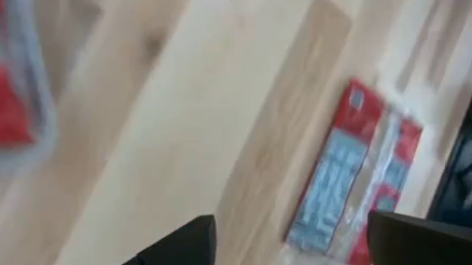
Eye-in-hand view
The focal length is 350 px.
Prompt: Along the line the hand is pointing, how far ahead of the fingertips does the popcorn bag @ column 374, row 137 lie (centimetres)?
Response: About 24 centimetres along the axis.

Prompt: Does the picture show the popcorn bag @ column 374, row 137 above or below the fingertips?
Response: In the picture, the popcorn bag @ column 374, row 137 is above the fingertips.

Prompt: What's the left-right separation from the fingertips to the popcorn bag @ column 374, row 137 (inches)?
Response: 4 inches to the right.

